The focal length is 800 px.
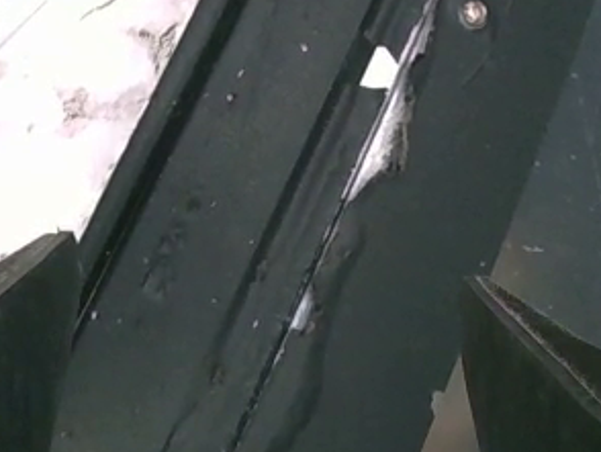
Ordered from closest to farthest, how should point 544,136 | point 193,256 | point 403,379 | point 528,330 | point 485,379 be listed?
point 528,330, point 485,379, point 193,256, point 403,379, point 544,136

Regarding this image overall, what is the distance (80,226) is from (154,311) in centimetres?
3.5

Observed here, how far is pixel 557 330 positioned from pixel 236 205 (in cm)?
16.0

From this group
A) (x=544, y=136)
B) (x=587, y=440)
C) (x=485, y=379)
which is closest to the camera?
(x=587, y=440)

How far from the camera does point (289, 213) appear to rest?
10.49 inches

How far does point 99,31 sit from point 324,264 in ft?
0.340

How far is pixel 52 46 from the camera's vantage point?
9.45 inches

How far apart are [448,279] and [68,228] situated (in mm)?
131

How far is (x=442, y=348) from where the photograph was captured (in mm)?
283

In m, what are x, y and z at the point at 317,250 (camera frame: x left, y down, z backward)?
(-0.006, 0.008, -0.269)

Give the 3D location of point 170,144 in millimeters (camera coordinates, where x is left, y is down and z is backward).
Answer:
(41, -26, -254)

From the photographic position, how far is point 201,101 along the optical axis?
258 mm

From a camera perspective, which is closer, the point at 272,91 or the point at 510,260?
the point at 272,91

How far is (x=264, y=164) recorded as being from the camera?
26.4 cm

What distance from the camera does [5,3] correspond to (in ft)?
0.770

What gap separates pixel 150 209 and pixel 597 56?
7.23 inches

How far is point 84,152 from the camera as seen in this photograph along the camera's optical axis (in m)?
0.243

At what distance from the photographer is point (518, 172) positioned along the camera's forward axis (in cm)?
29.5

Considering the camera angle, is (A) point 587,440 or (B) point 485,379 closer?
(A) point 587,440

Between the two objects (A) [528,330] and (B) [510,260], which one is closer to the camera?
(A) [528,330]

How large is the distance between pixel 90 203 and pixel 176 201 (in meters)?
0.027

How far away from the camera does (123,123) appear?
0.247 m

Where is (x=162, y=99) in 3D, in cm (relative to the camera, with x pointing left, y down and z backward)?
(4.4, -4.0, -25.3)
